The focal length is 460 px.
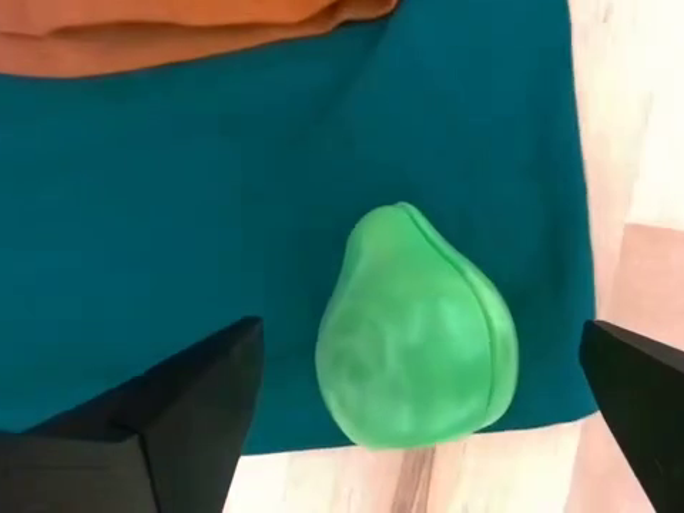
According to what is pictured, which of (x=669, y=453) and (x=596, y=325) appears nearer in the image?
(x=669, y=453)

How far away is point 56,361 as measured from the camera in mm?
149

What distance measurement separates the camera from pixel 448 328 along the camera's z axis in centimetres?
9.7

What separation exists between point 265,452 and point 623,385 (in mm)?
105

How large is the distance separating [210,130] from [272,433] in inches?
3.68

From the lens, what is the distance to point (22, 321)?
5.91 inches

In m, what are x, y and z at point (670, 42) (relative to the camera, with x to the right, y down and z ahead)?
(0.092, -0.060, 0.123)

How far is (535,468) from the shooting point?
140 mm

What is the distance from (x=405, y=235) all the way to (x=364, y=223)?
13mm

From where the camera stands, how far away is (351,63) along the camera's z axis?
12.9cm

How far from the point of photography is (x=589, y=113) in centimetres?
12.7

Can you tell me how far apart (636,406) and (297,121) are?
0.108 m

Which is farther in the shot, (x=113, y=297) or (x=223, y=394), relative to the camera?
(x=113, y=297)

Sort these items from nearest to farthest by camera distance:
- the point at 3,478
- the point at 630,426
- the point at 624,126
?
the point at 3,478, the point at 630,426, the point at 624,126

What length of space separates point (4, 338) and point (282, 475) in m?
0.097

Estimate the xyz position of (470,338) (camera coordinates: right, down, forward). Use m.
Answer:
(0.028, 0.018, 0.097)

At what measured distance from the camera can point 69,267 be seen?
14.7 centimetres

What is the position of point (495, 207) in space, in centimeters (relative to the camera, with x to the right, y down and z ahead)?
(4.4, -1.4, 13.0)

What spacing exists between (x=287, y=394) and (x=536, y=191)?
9.5cm

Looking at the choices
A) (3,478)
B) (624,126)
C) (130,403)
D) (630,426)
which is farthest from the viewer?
(624,126)

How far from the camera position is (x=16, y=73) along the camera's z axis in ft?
0.458

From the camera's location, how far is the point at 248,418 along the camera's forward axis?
9.7 cm

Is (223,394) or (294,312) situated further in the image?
(294,312)
